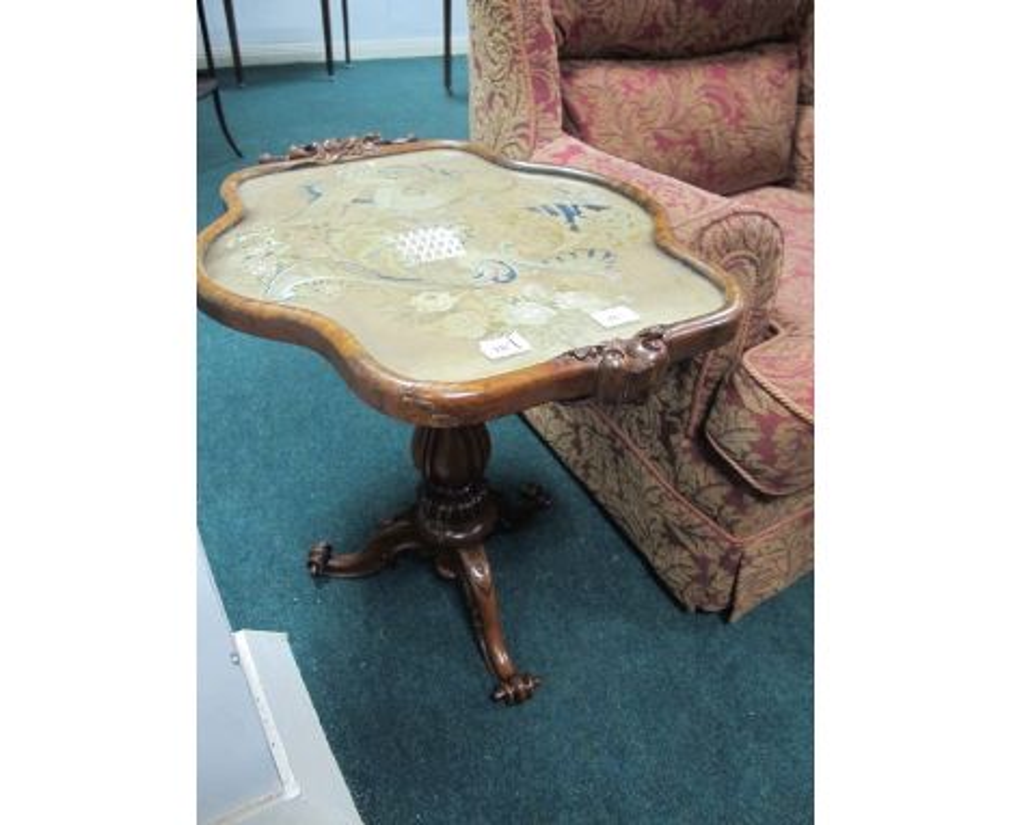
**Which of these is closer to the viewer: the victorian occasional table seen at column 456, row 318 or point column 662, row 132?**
Closer: the victorian occasional table seen at column 456, row 318

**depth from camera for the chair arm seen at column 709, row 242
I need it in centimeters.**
Roughly 152.2 centimeters from the viewpoint.

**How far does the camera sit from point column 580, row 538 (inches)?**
78.8 inches from the camera.

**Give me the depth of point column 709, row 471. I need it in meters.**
Close to 1.701 meters.

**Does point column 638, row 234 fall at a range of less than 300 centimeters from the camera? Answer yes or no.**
yes

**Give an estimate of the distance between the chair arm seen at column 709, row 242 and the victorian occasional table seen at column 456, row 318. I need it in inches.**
Looks like 16.2 inches.

